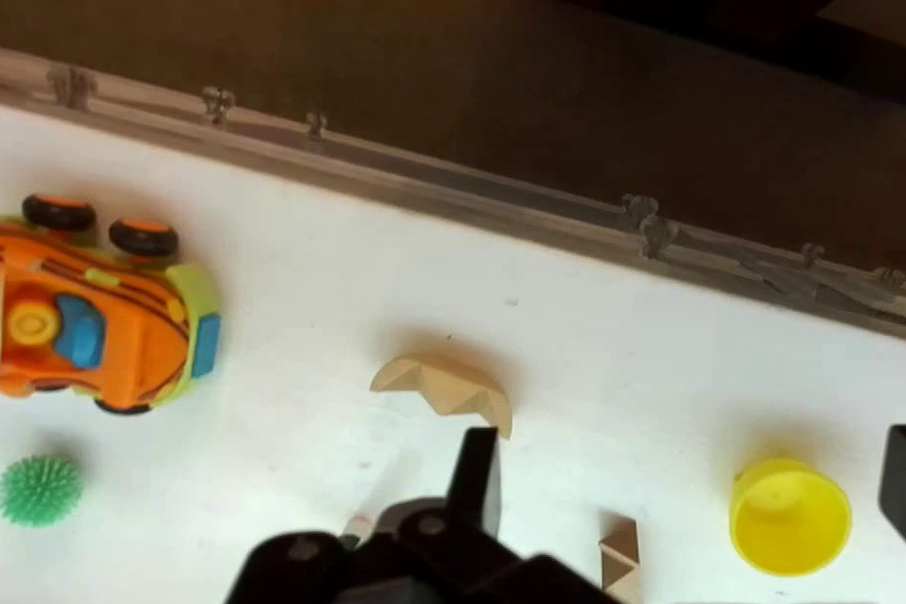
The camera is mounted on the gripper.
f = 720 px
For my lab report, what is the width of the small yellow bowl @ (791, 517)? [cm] roughly 6.0 cm
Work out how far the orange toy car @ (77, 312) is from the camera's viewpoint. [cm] roughly 32.5 cm
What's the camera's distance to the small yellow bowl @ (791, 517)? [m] roughly 0.361 m
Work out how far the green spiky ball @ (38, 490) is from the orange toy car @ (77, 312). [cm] roughly 11.1 cm
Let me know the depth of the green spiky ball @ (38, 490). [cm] roughly 37.0 cm
